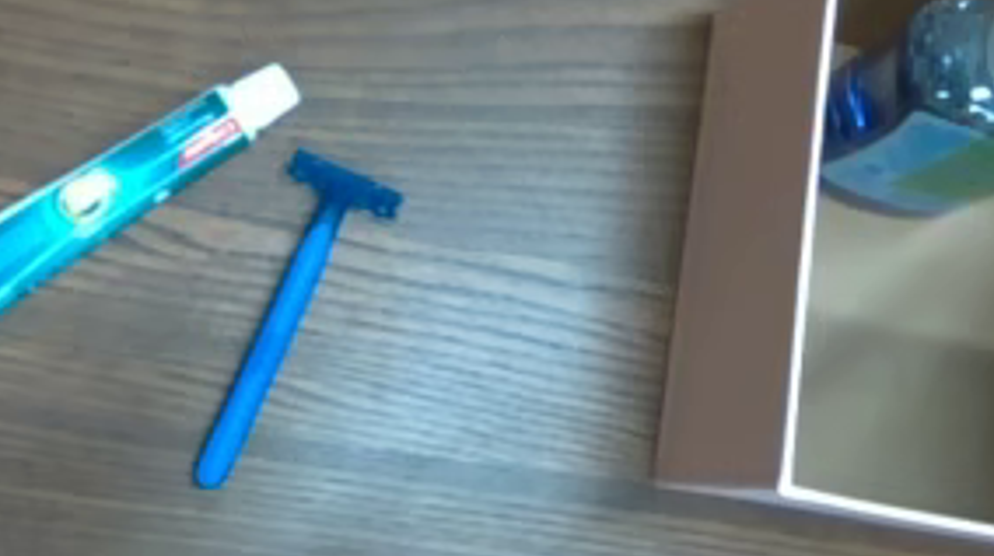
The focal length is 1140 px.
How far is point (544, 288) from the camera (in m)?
0.407
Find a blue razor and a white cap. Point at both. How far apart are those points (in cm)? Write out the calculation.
Blue razor: at (348, 190), depth ≈ 38.9 cm
White cap: at (260, 96), depth ≈ 38.0 cm
Offset across the image ≈ 4.2 cm
Depth offset = 38.9 − 38.0 = 0.9 cm
Distance = √(offset across the image² + depth offset²) = √(4.2² + 0.9²) = 4.3 cm
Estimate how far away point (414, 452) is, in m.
0.384
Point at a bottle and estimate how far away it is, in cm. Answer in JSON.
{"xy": [985, 106], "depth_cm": 34.2}
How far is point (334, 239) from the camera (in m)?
0.386
